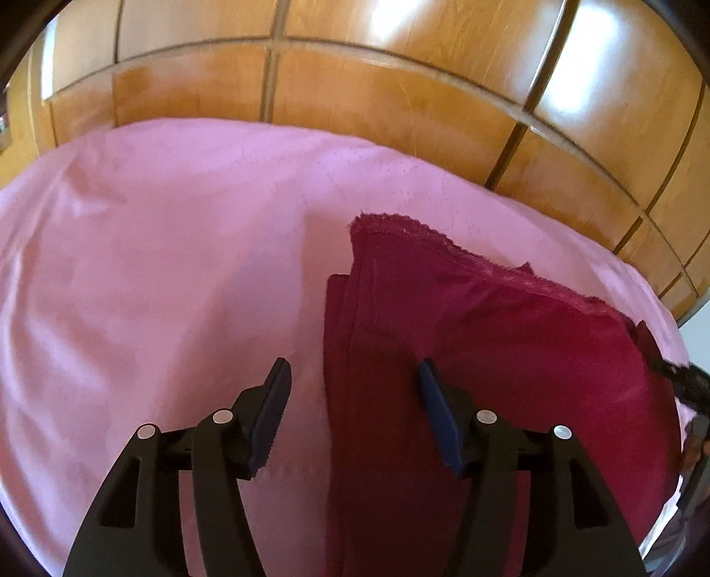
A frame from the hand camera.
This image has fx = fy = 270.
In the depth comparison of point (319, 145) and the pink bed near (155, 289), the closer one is the pink bed near (155, 289).
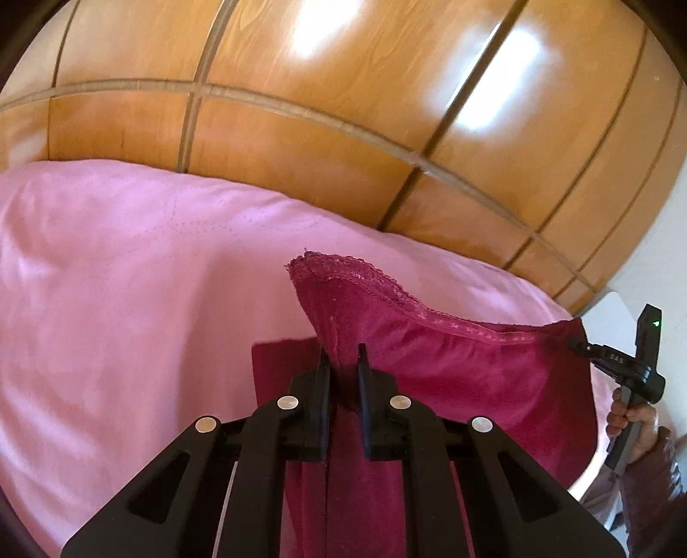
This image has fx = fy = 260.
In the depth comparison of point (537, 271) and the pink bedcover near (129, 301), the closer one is the pink bedcover near (129, 301).
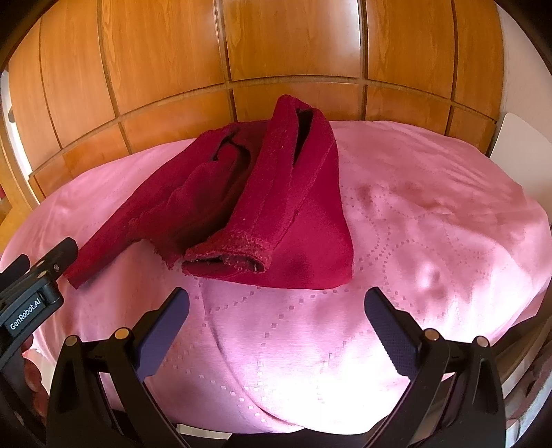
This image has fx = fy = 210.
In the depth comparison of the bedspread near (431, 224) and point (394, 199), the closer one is the bedspread near (431, 224).
